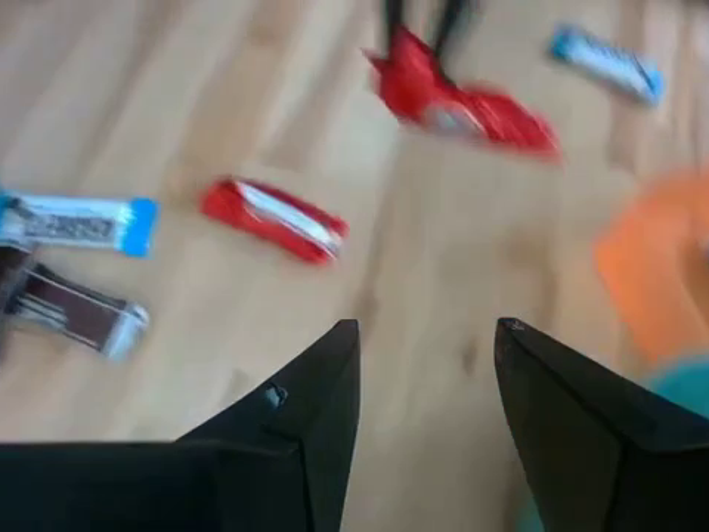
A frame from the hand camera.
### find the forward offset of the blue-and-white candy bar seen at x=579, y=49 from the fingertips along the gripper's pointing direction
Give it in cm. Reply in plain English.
In the gripper's forward direction, the gap from the tips to the blue-and-white candy bar seen at x=579, y=49 measures 30.8cm.

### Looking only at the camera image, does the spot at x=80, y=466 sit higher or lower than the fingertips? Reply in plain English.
The spot at x=80, y=466 is lower in the camera image.

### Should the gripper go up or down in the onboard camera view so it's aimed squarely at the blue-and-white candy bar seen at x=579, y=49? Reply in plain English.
In my own camera frame, to point at the blue-and-white candy bar seen at x=579, y=49 I have to go up.

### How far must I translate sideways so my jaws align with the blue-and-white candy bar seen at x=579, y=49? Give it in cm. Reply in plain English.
I need to move sideways to line up with the blue-and-white candy bar seen at x=579, y=49, and the move is 13.3cm to the right.

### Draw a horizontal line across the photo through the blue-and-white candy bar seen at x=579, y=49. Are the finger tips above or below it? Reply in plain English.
The finger tips appear below the blue-and-white candy bar seen at x=579, y=49 in the photo.

